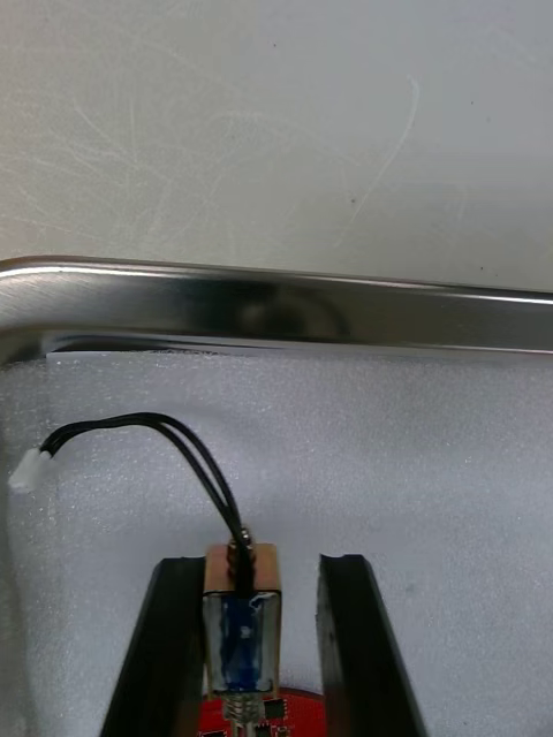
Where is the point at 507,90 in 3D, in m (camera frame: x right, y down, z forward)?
(0.056, -0.062, 0.103)

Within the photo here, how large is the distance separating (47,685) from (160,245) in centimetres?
12.2

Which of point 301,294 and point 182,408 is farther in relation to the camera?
point 182,408

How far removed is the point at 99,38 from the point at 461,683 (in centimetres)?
19.8

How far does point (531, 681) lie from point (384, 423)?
0.10m

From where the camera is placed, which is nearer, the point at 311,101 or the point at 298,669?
the point at 311,101

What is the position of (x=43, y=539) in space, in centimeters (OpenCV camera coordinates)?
(-5.6, 4.6, 11.2)

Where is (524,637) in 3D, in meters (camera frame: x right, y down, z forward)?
(0.080, 0.087, 0.138)

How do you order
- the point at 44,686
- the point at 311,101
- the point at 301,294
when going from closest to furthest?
the point at 301,294 < the point at 311,101 < the point at 44,686

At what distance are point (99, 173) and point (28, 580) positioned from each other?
101mm

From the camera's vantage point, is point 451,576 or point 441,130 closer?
point 441,130

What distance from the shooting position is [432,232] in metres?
0.11

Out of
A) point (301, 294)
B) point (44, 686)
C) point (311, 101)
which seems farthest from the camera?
point (44, 686)

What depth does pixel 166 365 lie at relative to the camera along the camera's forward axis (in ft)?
0.35

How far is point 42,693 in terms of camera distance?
123 mm

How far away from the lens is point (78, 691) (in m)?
0.12

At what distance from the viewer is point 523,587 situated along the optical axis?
0.13 metres

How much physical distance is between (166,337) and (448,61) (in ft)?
0.29

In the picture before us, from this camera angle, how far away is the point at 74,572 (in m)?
0.12

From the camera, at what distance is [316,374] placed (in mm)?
111

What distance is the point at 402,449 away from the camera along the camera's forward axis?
0.12 m

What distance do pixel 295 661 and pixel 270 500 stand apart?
0.175 ft

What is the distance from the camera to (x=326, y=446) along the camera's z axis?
11.6 cm
